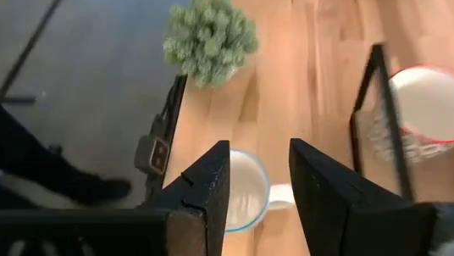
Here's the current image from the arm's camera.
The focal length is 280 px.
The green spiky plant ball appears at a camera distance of 14.9 in.
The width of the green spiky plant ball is 5.0 in.
